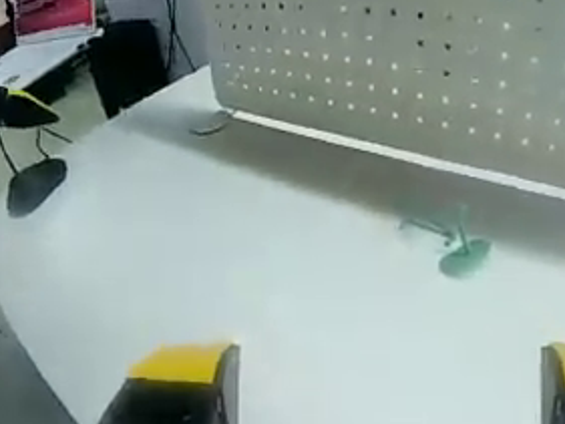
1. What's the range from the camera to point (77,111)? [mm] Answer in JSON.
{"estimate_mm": 2845}
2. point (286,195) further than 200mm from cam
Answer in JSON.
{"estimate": true}
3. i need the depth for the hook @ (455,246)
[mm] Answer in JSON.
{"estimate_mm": 318}
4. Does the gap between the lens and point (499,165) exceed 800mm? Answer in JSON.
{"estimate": false}
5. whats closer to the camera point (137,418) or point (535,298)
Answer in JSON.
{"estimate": "point (137,418)"}
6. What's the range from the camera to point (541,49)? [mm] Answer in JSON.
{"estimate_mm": 265}
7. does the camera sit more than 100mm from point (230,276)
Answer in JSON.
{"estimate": true}
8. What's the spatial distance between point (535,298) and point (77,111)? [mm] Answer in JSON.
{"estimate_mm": 3196}
